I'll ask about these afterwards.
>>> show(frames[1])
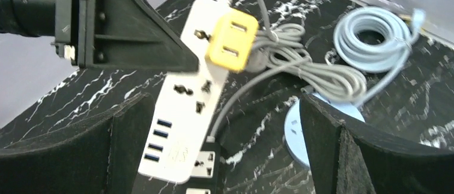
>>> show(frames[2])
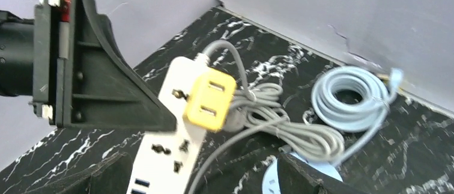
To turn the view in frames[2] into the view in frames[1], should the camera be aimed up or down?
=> down
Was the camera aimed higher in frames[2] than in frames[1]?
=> yes
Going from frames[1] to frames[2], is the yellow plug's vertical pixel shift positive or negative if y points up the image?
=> negative
